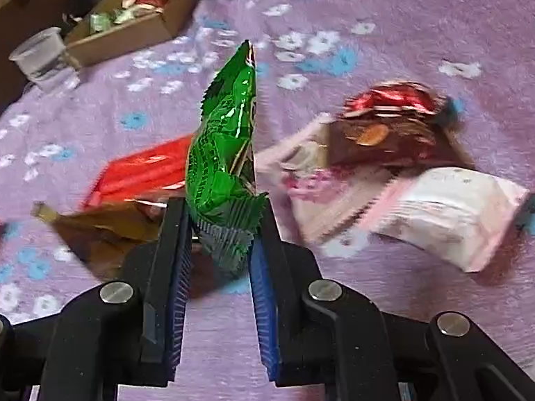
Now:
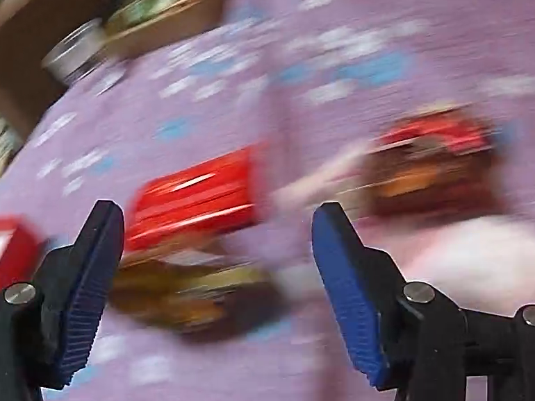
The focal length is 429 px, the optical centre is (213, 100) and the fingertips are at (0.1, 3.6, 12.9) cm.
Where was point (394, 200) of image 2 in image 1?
[356, 155]
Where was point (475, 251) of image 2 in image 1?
[436, 190]
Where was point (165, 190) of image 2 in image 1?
[127, 167]
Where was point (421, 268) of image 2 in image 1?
[382, 208]
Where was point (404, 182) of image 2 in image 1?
[363, 142]
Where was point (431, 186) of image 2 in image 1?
[389, 141]
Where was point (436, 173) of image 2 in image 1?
[393, 130]
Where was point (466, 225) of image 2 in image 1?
[423, 173]
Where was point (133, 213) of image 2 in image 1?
[94, 190]
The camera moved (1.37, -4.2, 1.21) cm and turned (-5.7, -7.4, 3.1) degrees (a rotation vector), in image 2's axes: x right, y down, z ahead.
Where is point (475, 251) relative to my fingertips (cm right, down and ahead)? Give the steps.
Match in image 1: (436, 190)
Lens distortion: too large to triangulate
Depth ≈ 13.8 cm
Right of the camera ≈ 10.3 cm
Down from the camera ≈ 6.0 cm
Offset = (right, down, depth) - fingertips = (10.3, 6.0, 13.8) - (0.1, 3.6, 12.9) = (10.2, 2.4, 0.9) cm
Is that point where the fingertips would close? no
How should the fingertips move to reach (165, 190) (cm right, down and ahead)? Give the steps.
Match in image 1: (127, 167)
Lens distortion: small
Corrected for the turn = (127, 167) rotated by (5.7, 7.4, -3.1) degrees = (187, 126)
Parallax in y = 126 - 190 = -64 px
Pixels from centre = 126 - 100 = 26 px
Depth = (focal length * move down - pixels from centre * move ahead) / parallax = (429 * (-4.2) - 26 * 1.21) / (-64) = (-1801.8 - 31.46) / (-64) = -1833.26 / (-64) = 28.6 cm
Right of the camera = (x - centre x) * depth / focal length = (165 - 213) * 28.6 / 429 = -3.2 cm
Down from the camera = (y - centre y) * depth / focal length = (190 - 100) * 28.6 / 429 = 6.0 cm
Offset = (right, down, depth) - fingertips = (-3.2, 6.0, 28.6) - (0.1, 3.6, 12.9) = (-3.3, 2.4, 15.7) cm
Is that point where the fingertips would close? no
